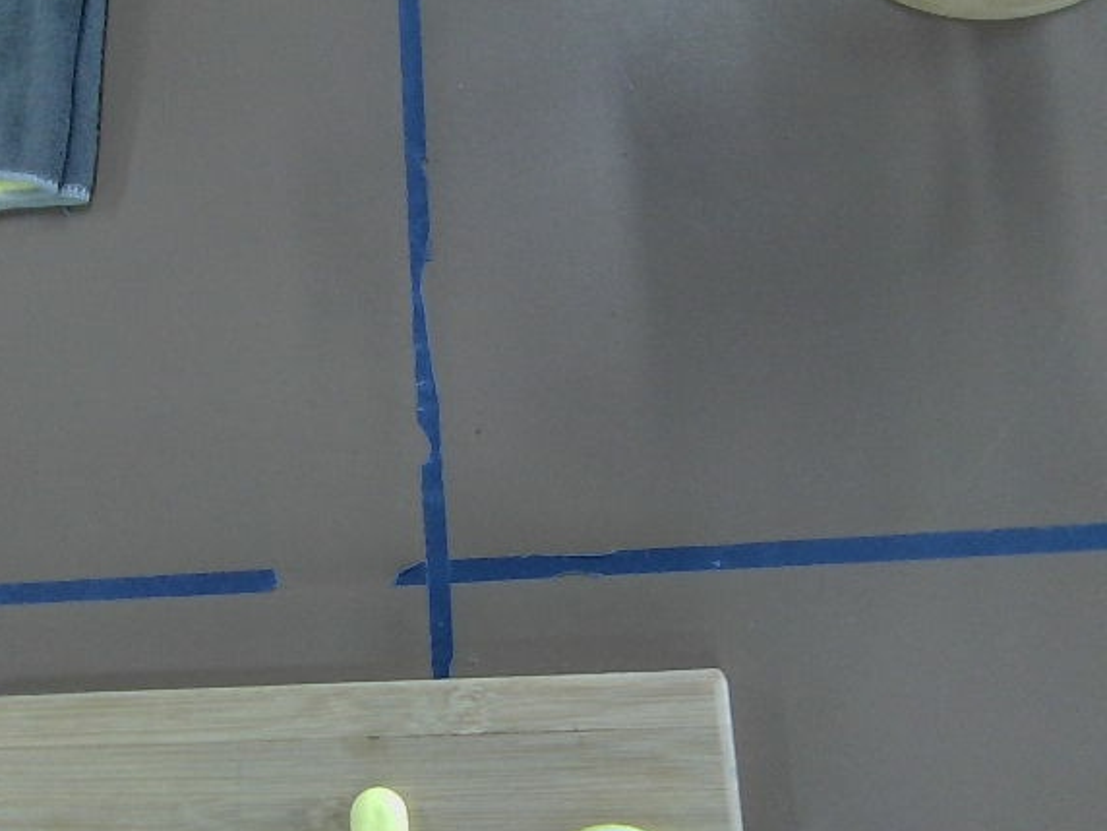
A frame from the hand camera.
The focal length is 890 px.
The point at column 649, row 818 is 1.7 cm above the table.
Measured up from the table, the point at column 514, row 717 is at 1.6 cm.
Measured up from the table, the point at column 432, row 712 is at 1.6 cm.
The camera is 36.6 cm above the table.
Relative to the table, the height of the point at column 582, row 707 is 1.6 cm.
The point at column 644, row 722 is 1.6 cm above the table.
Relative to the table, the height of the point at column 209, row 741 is 1.7 cm.
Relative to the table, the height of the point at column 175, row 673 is 0.0 cm.
